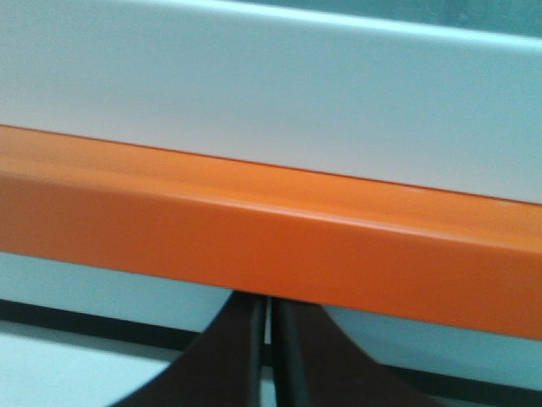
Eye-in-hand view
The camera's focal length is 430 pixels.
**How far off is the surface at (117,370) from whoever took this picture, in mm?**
145 mm.

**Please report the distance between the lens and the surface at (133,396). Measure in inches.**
2.4 in.

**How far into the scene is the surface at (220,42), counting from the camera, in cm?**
9.0 cm.

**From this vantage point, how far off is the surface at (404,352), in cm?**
13.4 cm.

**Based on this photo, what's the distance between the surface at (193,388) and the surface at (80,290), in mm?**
94 mm.

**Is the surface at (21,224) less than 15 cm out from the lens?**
Yep.

